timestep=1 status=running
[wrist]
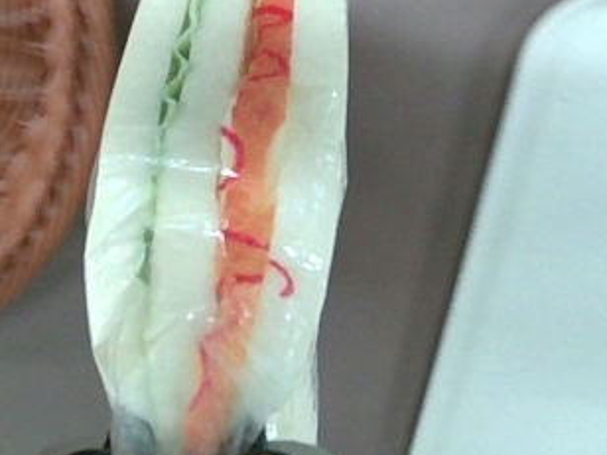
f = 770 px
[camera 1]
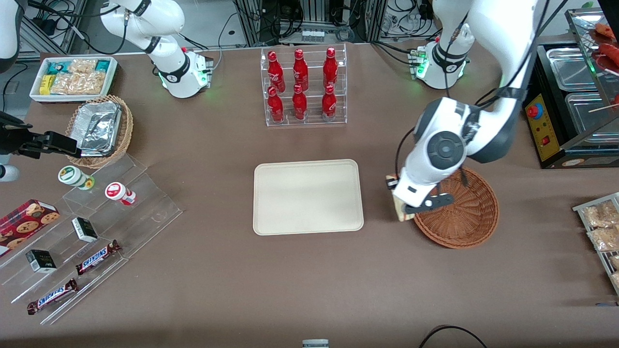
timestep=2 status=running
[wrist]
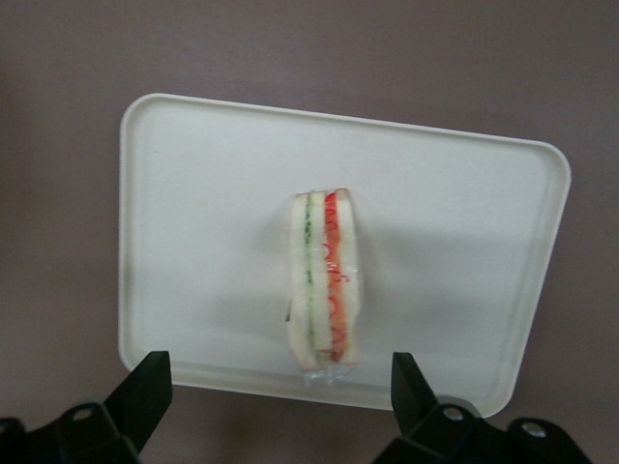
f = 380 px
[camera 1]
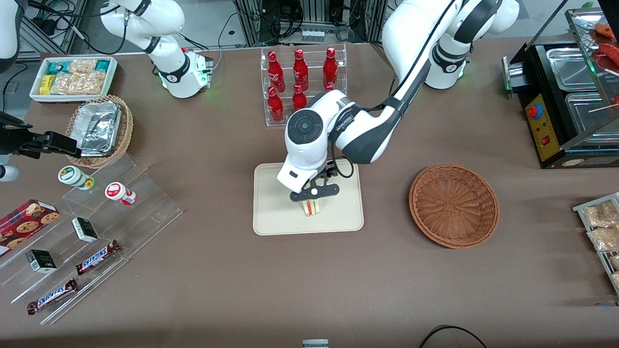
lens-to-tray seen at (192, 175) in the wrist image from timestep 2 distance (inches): 12.9
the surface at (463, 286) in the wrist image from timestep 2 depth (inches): 13.6
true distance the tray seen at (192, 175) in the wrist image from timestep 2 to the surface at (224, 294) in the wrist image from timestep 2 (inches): 4.4
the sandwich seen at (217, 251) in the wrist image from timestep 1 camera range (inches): 5.7
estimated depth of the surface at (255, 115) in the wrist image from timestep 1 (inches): 6.2
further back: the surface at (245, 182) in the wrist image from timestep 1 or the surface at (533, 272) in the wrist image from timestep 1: surface at (533, 272) in the wrist image from timestep 1
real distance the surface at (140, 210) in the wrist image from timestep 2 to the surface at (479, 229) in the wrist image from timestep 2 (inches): 11.9
